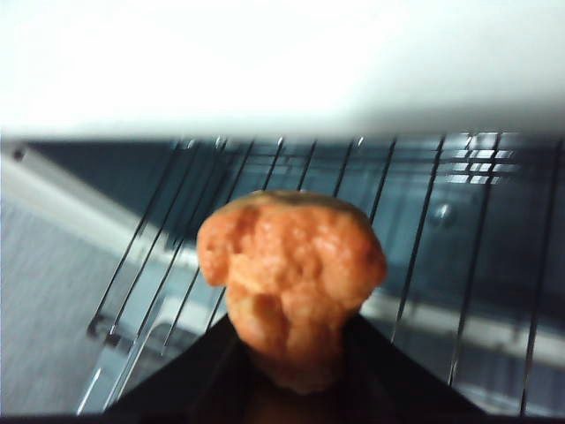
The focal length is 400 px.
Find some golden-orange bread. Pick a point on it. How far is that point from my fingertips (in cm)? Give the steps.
Where the fingertips would meet: at (292, 306), depth ~ 12.3 cm
Golden-orange bread: at (297, 256), depth ~ 8.8 cm
Ahead = object depth - fingertip depth = 8.8 - 12.3 = -3.5 cm
Right of the fingertips ~ 0.1 cm
Down from the fingertips ~ -2.0 cm
Distance = sqrt(ahead**2 + right**2 + down**2) = sqrt((-3.5)**2 + 0.1**2 + (-2.0)**2) = 4.0 cm
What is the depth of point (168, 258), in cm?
29.1
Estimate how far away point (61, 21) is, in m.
0.107
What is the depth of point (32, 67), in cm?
11.4
